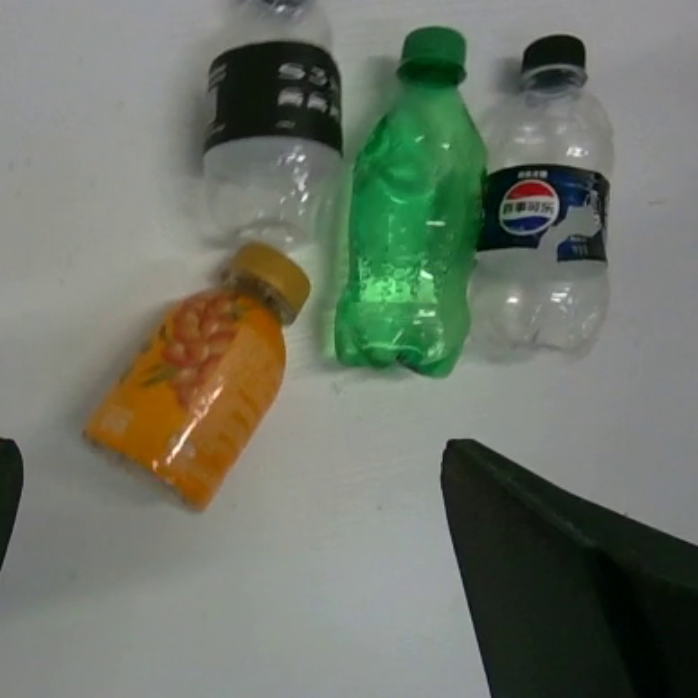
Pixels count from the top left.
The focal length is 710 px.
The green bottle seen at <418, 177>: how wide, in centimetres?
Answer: Close to 5.9 cm.
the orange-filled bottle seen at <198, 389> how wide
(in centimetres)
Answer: Probably around 5.7 cm.
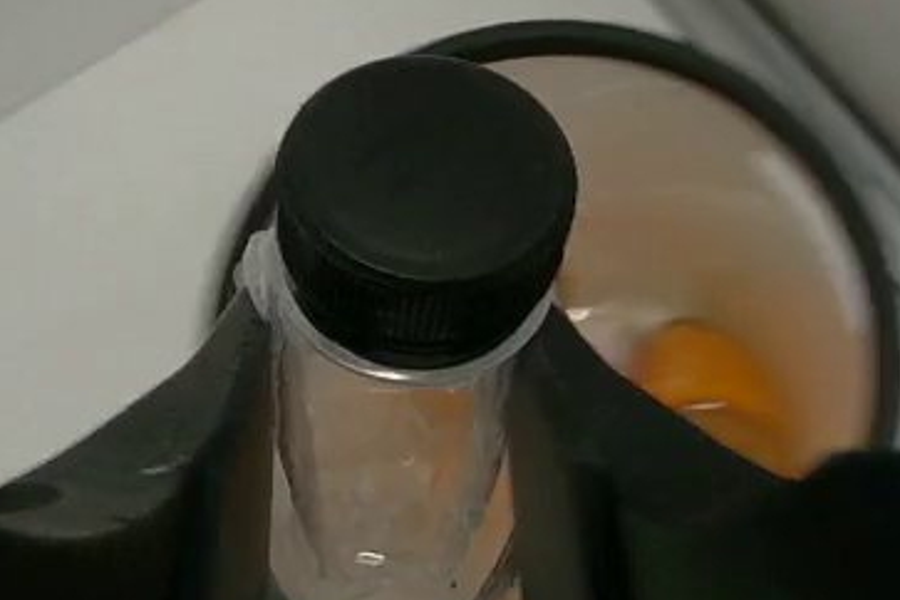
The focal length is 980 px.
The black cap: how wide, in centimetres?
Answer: Close to 3.1 cm.
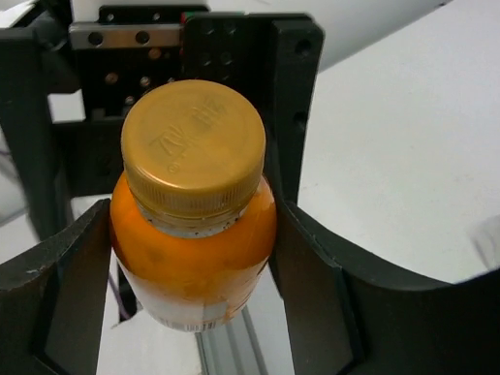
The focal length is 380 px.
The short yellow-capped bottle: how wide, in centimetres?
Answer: Close to 5.5 cm.
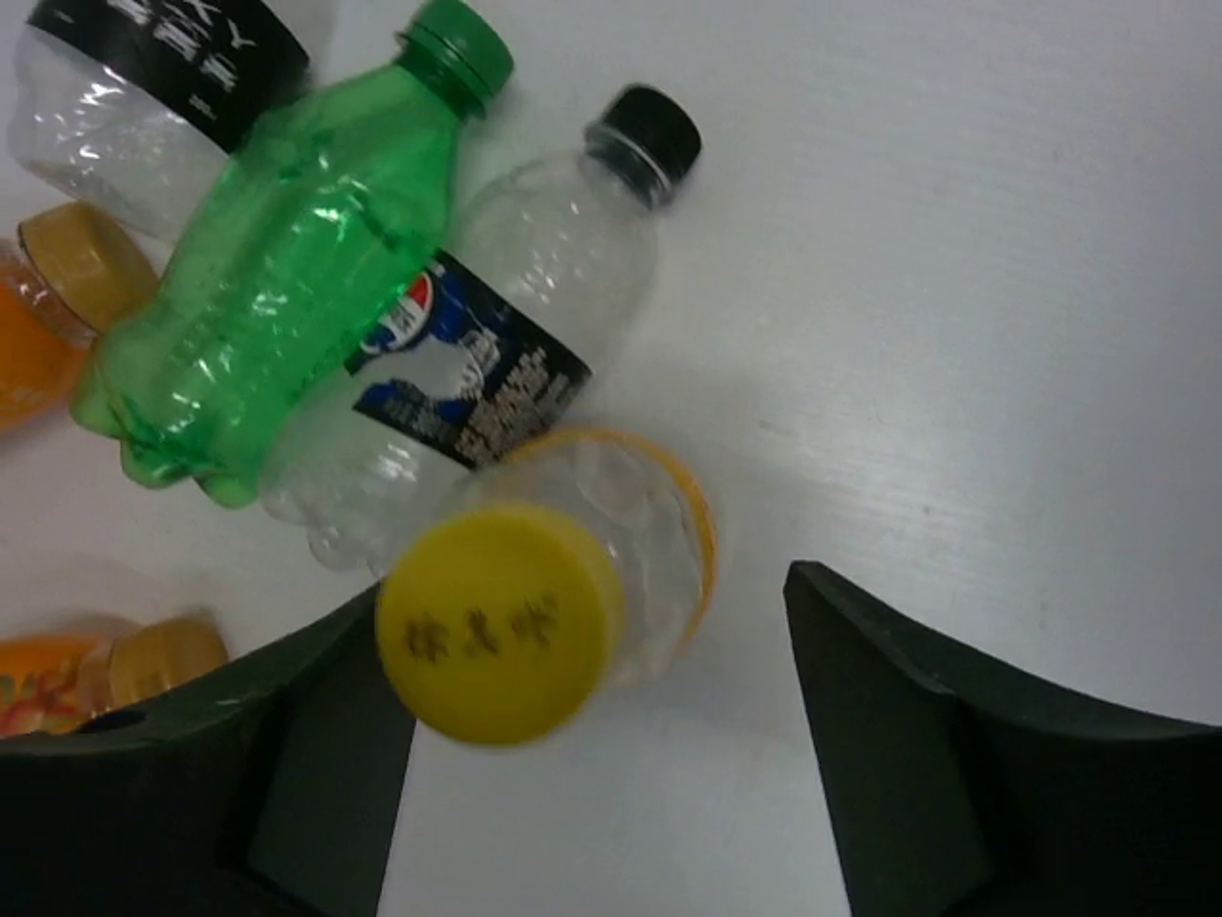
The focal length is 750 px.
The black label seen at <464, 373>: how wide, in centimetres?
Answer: Close to 4.9 cm.
